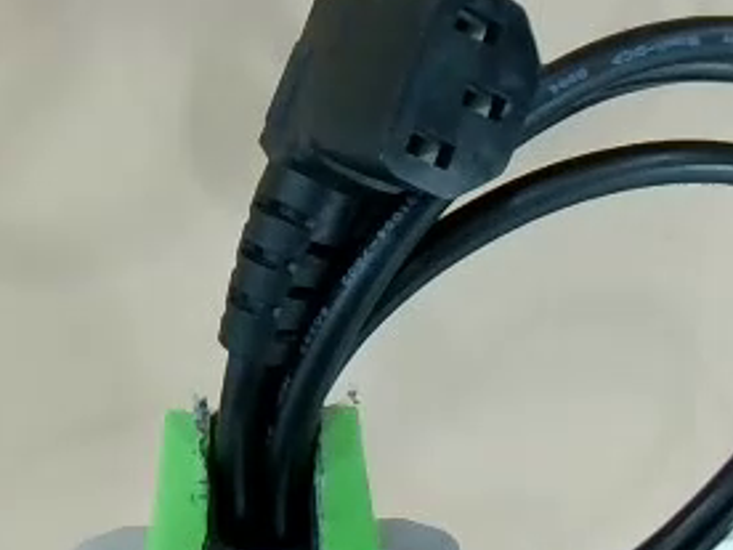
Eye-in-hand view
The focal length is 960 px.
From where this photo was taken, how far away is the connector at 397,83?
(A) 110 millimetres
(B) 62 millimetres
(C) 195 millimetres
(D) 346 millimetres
A
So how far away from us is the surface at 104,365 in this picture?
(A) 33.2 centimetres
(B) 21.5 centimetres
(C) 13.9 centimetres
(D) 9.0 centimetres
A
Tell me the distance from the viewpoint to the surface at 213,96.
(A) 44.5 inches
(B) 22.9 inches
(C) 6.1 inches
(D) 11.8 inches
D
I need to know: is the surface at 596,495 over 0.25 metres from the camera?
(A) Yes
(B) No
A
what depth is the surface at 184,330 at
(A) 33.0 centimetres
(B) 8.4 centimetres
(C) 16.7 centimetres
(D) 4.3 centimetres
A
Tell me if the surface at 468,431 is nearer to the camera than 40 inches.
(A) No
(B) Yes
B
